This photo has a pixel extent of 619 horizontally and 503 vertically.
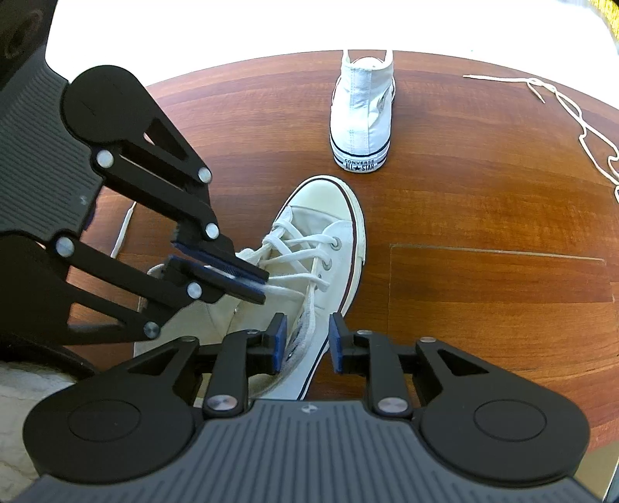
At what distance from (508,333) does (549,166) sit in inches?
10.44

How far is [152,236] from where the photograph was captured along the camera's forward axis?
33.5cm

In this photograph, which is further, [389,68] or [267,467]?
[389,68]

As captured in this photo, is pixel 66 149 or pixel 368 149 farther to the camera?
pixel 368 149

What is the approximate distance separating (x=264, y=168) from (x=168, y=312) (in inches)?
10.63

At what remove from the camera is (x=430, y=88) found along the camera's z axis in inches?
15.85

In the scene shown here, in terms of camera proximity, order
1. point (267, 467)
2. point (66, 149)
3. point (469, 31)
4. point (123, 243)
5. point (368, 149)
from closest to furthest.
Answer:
1. point (267, 467)
2. point (66, 149)
3. point (368, 149)
4. point (123, 243)
5. point (469, 31)

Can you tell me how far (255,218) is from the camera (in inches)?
12.52

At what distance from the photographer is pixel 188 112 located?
1.559 ft

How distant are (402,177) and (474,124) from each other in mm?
172

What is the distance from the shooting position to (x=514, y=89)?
0.389m

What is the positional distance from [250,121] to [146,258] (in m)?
0.255

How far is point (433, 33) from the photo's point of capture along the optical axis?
0.435 metres

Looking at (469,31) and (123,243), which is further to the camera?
(469,31)

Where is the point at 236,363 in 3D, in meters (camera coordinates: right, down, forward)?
(-0.020, 0.033, 0.078)

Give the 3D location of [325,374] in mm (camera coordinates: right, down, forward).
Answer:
(15, 104, 227)

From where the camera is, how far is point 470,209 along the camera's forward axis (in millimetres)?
279

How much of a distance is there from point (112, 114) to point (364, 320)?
0.233 meters

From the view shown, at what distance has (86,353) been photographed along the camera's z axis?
26.7 cm

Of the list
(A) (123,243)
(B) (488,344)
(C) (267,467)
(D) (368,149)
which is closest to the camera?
(C) (267,467)

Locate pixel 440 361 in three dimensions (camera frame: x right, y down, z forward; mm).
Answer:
(39, 33, 75)

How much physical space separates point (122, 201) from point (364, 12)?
0.574 m

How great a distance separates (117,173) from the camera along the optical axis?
9.8 centimetres
